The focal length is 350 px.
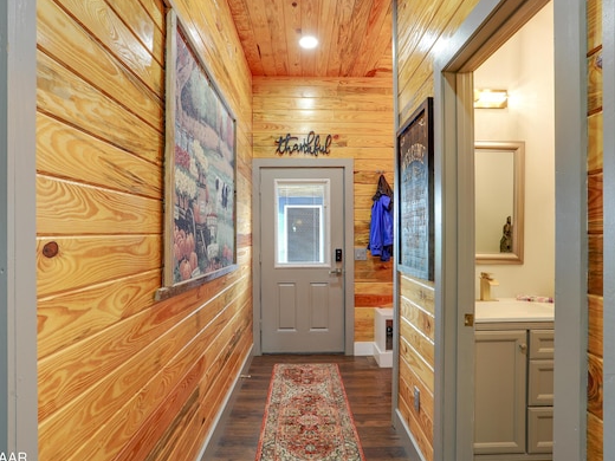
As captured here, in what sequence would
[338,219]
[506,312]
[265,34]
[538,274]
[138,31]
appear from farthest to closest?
[338,219]
[265,34]
[538,274]
[506,312]
[138,31]

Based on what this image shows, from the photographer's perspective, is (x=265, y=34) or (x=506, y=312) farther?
(x=265, y=34)

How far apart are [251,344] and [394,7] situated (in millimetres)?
3381

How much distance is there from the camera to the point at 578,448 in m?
0.84

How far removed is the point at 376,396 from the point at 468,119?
2.30m

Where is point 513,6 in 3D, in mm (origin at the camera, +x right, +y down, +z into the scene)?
(690, -749, 1169)

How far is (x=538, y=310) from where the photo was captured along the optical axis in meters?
2.12

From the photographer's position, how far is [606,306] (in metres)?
0.76

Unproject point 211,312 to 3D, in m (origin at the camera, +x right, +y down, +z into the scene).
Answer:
(-0.59, 0.50, 2.15)

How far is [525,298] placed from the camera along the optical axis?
238cm

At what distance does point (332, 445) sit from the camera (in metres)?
2.24

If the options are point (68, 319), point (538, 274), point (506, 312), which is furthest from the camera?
point (538, 274)

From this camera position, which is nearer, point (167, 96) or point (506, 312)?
point (167, 96)

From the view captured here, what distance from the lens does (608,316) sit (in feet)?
2.46

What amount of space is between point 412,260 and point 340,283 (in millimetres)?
1937

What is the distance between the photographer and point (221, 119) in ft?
7.56

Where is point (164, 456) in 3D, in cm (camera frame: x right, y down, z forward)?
(-57, 90, 142)

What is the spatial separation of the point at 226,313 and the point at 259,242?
4.68 feet

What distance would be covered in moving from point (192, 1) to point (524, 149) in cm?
231

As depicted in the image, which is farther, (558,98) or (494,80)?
(494,80)

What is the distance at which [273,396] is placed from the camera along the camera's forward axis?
9.55 ft

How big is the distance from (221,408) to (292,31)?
10.1 feet

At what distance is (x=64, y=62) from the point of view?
0.81 meters
